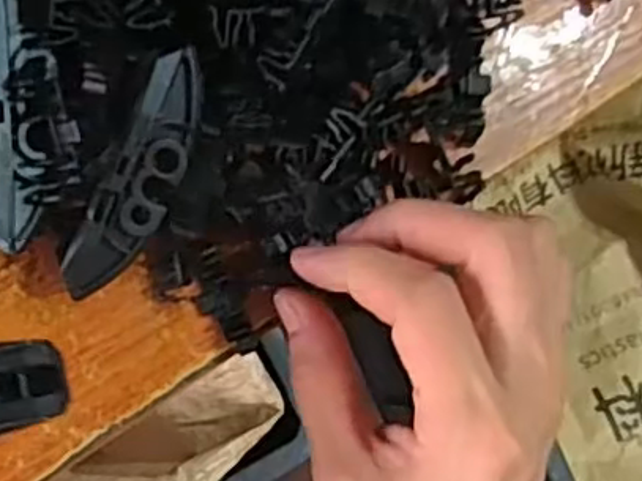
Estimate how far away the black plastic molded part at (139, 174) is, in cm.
24.2
